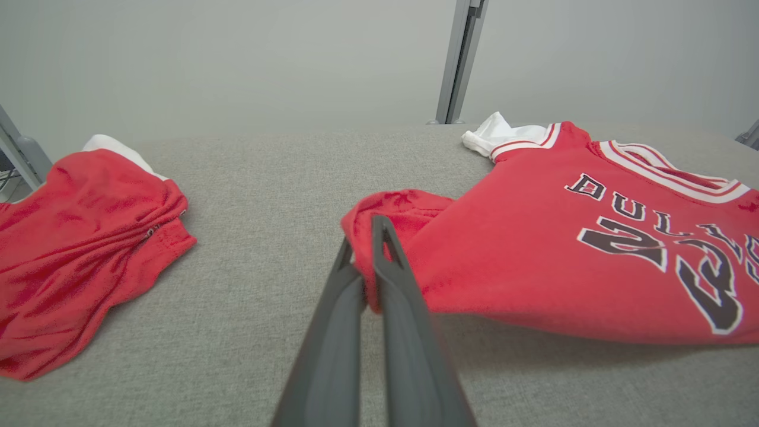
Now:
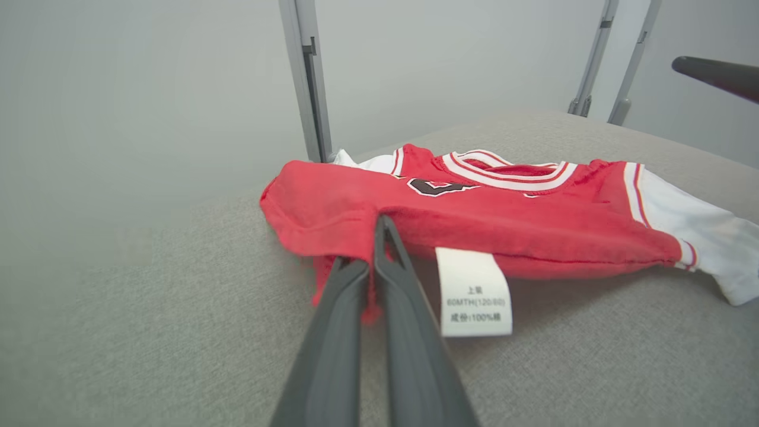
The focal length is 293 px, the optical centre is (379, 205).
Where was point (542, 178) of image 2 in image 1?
[708, 191]
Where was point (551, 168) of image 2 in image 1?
[718, 185]
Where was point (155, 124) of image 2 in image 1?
[325, 54]
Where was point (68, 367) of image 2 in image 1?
[282, 209]
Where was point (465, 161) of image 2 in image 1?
[625, 152]
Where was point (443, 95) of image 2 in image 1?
[593, 87]
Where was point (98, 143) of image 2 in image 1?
[279, 60]
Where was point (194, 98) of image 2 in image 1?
[362, 37]
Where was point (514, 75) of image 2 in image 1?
[682, 86]
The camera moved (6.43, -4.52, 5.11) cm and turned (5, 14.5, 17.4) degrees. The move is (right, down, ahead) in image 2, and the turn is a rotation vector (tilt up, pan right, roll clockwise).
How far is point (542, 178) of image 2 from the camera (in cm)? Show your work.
In image 1: (708, 191)
Lens distortion: too large to triangulate
Estimated depth ≈ 31.4 cm
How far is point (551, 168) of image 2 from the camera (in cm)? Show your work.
In image 1: (718, 185)
Lens distortion: too large to triangulate
Estimated depth ≈ 33.1 cm
